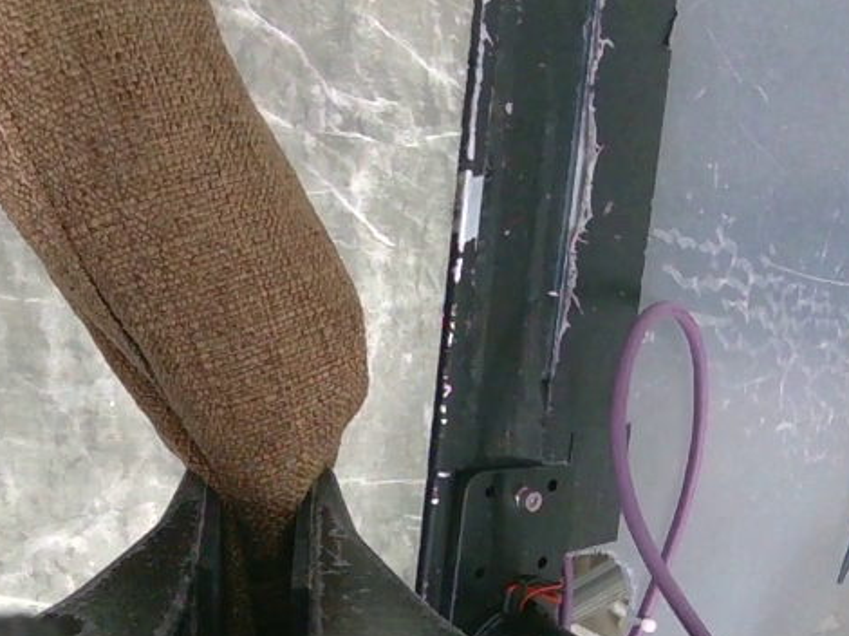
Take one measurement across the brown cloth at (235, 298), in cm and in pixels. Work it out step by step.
Physical size ≈ 3.9 cm
Endpoints: (105, 356), (337, 255)
Apparent size = √((337 − 105)² + (356 − 255)²) = 253 px
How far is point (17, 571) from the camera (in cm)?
27.7
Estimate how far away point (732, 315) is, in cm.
43.8
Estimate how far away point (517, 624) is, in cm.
36.7
